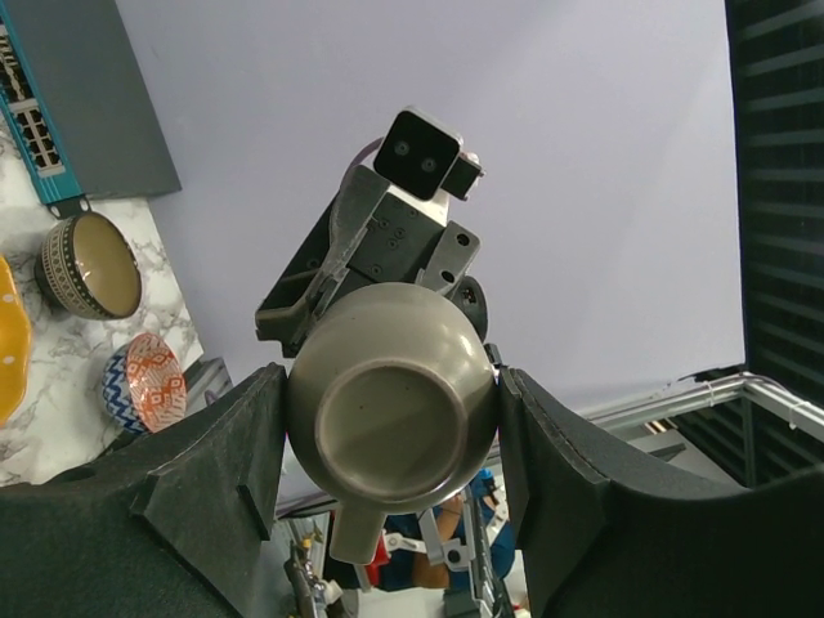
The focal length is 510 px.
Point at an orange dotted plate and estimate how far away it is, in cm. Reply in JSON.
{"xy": [16, 328], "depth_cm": 36.2}
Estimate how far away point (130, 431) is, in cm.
52.8
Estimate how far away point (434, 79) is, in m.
0.791
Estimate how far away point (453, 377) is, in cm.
13.2
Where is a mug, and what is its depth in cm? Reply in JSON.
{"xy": [393, 411], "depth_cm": 13.1}
